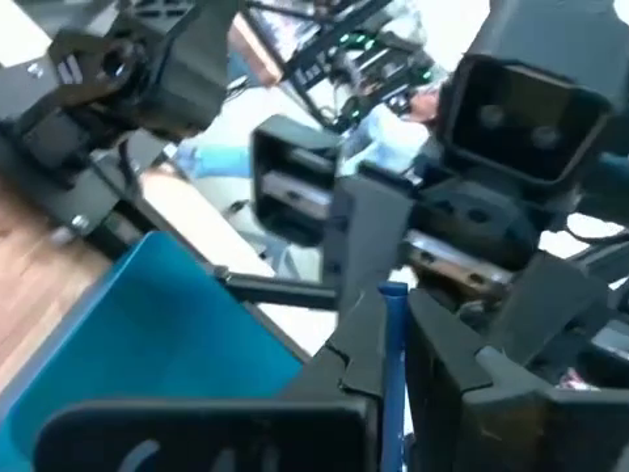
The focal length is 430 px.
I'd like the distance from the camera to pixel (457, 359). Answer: 68 mm
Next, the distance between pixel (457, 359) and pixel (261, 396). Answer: 386 mm
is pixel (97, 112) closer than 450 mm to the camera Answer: yes
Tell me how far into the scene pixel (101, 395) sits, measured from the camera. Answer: 308 mm
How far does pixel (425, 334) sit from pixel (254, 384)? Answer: 369 mm
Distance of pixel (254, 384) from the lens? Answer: 416 mm
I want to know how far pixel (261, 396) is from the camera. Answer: 421 mm
